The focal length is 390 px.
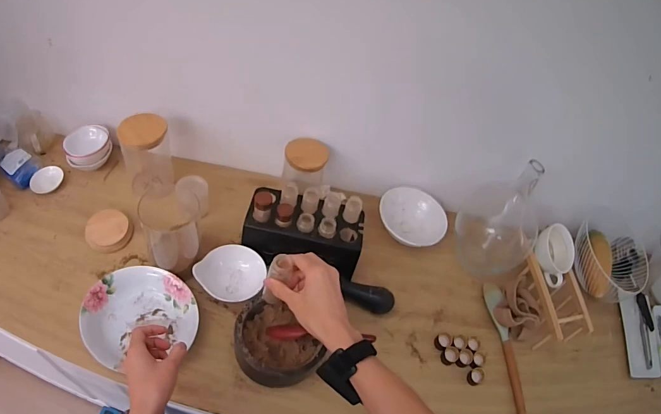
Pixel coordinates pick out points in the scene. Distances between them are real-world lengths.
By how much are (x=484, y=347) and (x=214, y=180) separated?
658 mm

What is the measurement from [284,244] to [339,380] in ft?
0.988

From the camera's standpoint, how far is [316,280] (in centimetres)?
46.1

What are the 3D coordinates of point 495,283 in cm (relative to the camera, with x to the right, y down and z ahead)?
(35.7, 16.1, 76.5)

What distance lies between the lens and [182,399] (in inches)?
20.42

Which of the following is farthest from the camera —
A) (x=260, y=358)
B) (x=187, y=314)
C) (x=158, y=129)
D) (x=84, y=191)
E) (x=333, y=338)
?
(x=84, y=191)

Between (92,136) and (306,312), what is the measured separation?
647 millimetres

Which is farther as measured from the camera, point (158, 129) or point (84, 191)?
point (84, 191)

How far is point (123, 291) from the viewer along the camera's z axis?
23.14 inches

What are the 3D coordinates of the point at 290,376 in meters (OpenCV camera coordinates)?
(-0.048, 0.241, 0.517)

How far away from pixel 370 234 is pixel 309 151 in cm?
20.2

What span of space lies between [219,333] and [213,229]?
9.05 inches

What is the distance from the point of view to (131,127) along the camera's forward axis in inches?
25.86

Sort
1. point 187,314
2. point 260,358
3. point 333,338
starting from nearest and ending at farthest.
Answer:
point 333,338 < point 260,358 < point 187,314

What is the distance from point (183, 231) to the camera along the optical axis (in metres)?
0.588

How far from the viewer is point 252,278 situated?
0.664 m

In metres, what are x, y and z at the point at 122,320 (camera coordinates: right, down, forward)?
(-0.336, 0.197, 0.561)

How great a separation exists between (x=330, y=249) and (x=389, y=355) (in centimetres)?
21.7

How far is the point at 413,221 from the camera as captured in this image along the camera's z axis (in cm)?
83.9

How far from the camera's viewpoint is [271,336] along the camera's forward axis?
1.839 ft

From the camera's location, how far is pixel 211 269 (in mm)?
650

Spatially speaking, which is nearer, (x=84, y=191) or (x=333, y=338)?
(x=333, y=338)
